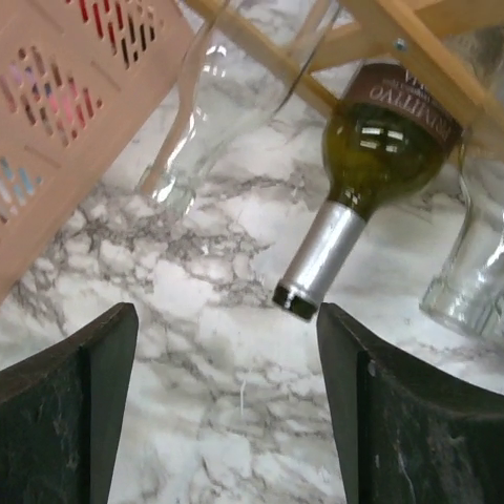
Q: Should the camera pan right to bring the bottle near (392, 133) to the centre of the shot?
A: yes
Q: To shove the bottle near (392, 133) toward the middle of the image, which side of it do you press on, right or left?
A: right
Q: If the gripper's shell got scuffed by the brown label near (385, 86), which side, left or right in the camera's view, would the scuff least likely be on?
A: left
Q: Suppose a robot drags the brown label near (385, 86) a little to the right. Relative to the image, is that away from the centre or toward the centre?
A: away from the centre
